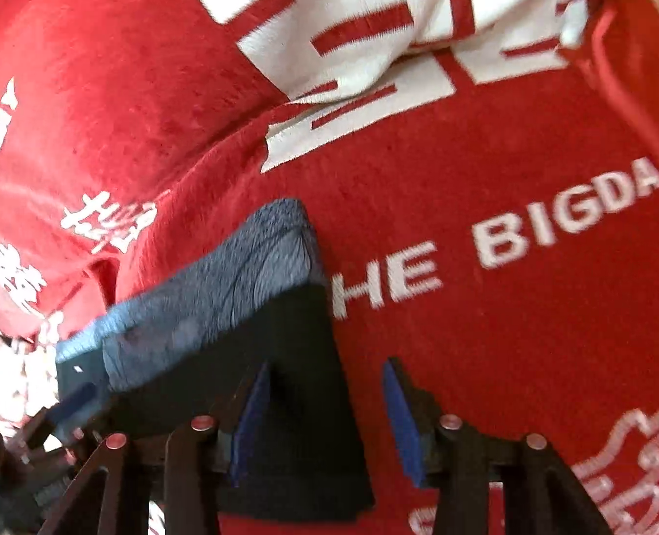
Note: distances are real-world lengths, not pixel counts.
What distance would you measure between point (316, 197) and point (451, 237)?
3.71 inches

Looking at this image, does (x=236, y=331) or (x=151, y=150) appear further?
(x=151, y=150)

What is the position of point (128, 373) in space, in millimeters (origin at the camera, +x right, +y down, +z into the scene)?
(-176, 89, 206)

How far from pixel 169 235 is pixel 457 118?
26.5 cm

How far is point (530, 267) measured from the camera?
126mm

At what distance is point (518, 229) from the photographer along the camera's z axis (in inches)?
5.30

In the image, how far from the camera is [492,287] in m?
0.133

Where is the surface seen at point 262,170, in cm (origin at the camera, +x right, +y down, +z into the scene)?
(-5.4, -8.0, 23.4)

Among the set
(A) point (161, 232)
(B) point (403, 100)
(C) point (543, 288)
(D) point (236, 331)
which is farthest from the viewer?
(A) point (161, 232)

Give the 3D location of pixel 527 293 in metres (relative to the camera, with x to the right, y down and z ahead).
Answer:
(0.097, 0.011, 0.124)

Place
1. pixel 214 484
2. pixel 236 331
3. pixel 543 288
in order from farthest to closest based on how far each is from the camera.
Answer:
pixel 236 331 → pixel 543 288 → pixel 214 484

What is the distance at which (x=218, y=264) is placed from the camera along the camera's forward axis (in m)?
0.186

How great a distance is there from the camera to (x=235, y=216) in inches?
9.14

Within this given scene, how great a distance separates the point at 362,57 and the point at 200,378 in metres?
0.257

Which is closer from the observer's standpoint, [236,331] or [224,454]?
[224,454]

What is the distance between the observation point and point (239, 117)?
0.223 metres

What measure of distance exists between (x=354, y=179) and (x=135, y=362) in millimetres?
225

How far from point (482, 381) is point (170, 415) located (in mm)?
205

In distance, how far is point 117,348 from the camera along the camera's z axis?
21.3cm

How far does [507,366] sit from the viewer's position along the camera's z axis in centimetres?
11.8

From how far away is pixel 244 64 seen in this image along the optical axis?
17.4 cm

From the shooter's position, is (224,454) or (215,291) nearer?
(224,454)

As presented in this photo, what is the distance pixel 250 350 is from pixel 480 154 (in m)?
0.178
